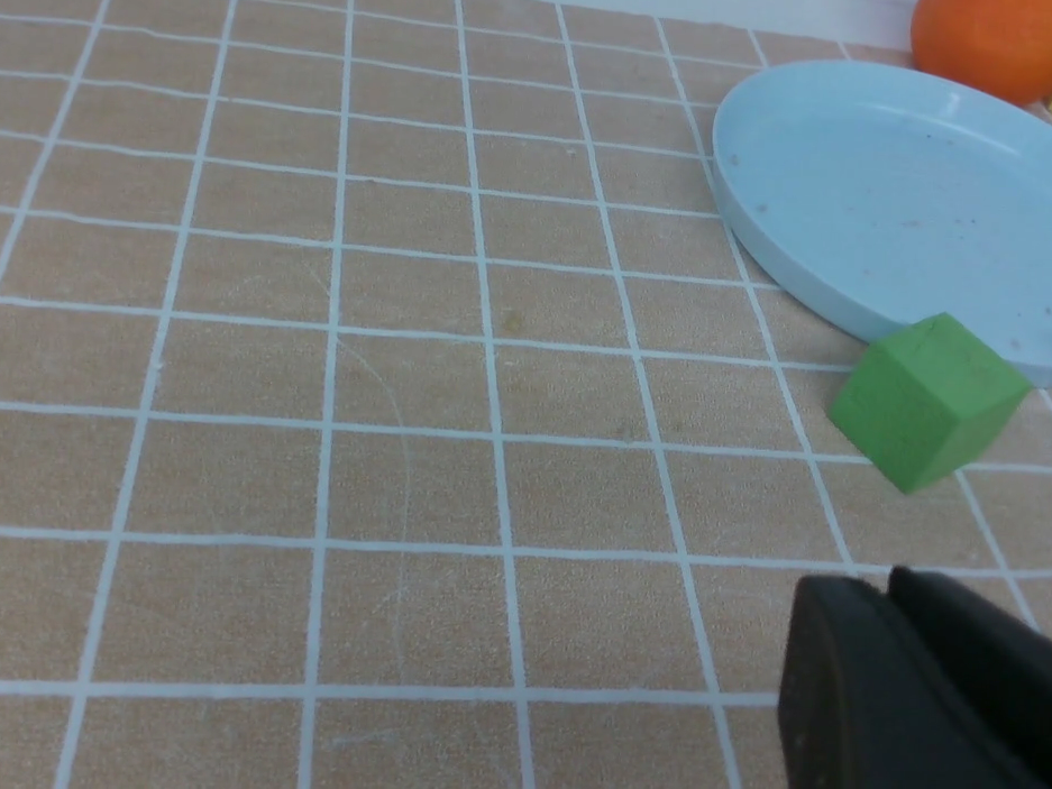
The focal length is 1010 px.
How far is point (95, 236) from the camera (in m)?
0.31
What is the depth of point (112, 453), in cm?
25.9
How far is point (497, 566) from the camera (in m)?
0.26
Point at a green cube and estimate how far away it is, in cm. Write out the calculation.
Position in the image: (927, 400)
Edge pixels: (873, 464), (977, 337)
Size in the image = √((977 - 873)² + (464 - 337)²) = 164 px
Real size ≈ 4.8 cm
Depth = focal length × real size / size in the image = 1010 × 4.8 / 164 = 29.6 cm
